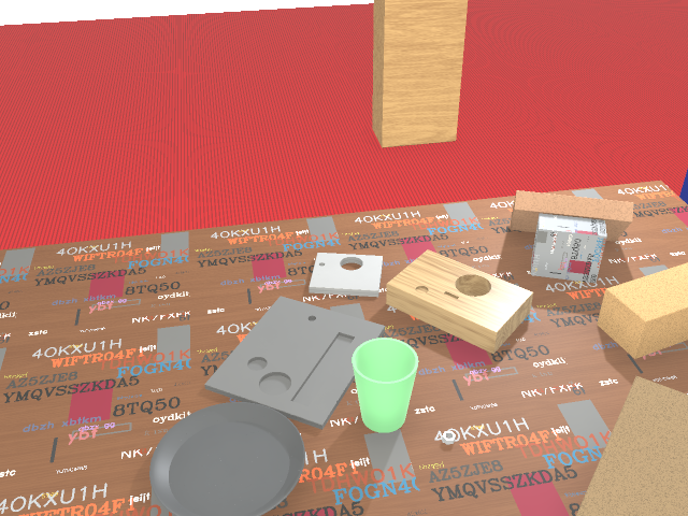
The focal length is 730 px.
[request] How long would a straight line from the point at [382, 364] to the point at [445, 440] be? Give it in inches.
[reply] 4
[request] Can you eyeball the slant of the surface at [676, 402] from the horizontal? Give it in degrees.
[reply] 0
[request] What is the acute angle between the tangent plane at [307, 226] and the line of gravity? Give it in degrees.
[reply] 90
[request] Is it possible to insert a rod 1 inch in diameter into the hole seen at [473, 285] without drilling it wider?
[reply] Yes
